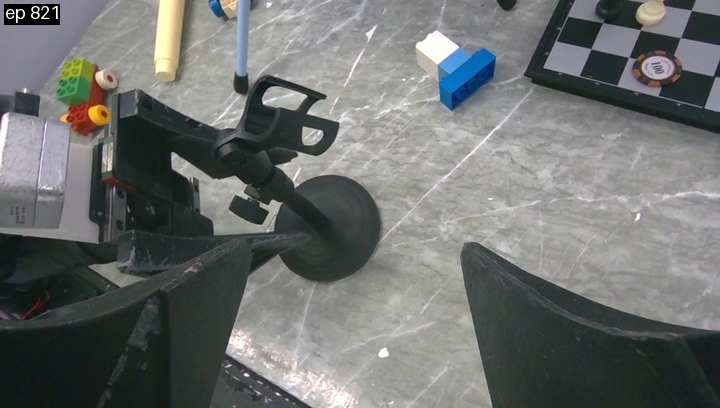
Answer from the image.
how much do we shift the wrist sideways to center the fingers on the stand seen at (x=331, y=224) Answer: 3.1 cm left
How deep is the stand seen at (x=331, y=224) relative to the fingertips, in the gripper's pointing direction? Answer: approx. 14.7 cm
